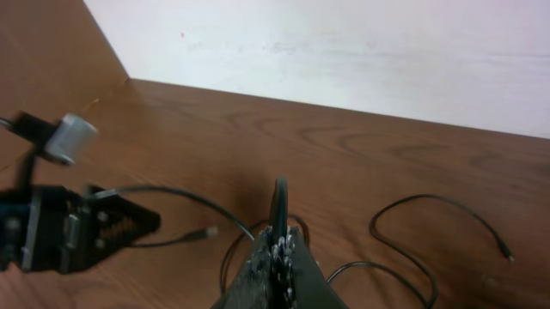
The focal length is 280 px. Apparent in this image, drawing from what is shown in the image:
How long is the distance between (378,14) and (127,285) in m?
0.630

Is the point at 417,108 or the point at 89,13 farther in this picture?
the point at 89,13

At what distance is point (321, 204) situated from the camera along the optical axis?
19.38 inches

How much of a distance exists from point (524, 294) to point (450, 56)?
1.223 feet

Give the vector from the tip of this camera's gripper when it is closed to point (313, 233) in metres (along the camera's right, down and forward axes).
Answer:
(0.067, 0.096, 0.363)

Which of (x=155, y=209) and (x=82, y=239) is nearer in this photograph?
(x=82, y=239)

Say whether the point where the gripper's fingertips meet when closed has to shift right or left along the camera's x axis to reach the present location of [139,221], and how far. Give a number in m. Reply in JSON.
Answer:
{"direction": "left", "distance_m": 0.123}

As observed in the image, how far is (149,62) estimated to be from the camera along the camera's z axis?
2.931 ft

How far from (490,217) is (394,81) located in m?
0.294

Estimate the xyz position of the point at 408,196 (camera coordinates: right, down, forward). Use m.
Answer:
(0.231, 0.073, 0.471)

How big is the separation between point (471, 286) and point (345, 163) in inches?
10.55

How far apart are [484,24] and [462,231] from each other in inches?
12.69

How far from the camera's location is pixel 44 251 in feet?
0.686

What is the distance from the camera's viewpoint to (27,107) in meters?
0.776

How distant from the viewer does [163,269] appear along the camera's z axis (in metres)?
0.460

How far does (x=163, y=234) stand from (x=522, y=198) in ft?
1.964

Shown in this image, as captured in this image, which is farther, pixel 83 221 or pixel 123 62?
pixel 123 62

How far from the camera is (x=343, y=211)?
0.475 metres

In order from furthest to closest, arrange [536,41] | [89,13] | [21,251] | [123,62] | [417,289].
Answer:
[123,62]
[89,13]
[536,41]
[417,289]
[21,251]

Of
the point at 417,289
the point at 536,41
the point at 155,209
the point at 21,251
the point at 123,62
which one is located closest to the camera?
the point at 21,251

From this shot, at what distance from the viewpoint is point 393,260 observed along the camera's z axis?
403 millimetres

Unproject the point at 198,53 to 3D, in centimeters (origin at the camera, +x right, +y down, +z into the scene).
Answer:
(-20.1, -27.4, 76.2)

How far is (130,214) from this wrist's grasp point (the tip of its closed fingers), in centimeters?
20.1

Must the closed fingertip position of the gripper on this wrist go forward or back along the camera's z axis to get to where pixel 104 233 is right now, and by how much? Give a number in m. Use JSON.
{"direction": "forward", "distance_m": 0.133}

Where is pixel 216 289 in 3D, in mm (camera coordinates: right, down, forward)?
(-86, 207, 421)

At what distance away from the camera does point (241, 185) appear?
0.556 metres

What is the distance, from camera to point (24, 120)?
0.251 m
